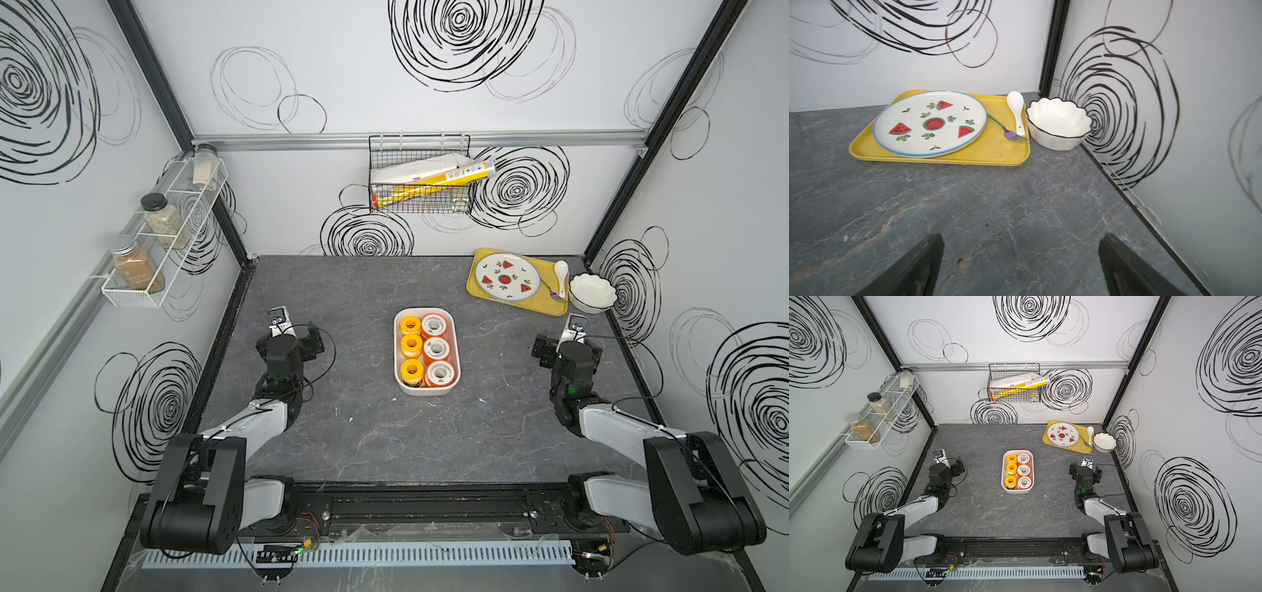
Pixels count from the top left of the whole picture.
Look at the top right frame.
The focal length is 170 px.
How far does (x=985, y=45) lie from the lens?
422mm

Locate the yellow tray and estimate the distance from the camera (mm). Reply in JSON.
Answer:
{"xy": [994, 151], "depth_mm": 311}

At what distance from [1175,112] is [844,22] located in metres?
0.60

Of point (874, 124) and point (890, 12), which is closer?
point (874, 124)

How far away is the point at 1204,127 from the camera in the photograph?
0.709 feet

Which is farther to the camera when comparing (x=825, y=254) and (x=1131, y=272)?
(x=825, y=254)

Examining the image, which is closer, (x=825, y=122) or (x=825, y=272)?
(x=825, y=272)

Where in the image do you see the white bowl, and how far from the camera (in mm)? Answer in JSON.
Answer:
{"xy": [1057, 137], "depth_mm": 300}

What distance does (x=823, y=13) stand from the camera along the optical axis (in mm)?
304

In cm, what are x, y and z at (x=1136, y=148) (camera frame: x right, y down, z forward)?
(21.2, 0.3, 30.2)

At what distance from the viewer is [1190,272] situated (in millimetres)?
243

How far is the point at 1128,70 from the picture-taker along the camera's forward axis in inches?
11.66

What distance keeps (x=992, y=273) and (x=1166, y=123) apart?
0.31 meters

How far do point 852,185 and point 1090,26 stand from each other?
512 mm

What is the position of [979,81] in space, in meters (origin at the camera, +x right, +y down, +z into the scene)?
(-0.115, -0.169, 0.465)

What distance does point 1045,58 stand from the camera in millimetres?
484

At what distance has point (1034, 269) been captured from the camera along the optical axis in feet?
0.63

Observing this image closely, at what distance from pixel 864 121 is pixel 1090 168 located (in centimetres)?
46.2

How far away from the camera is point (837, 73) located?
354 millimetres
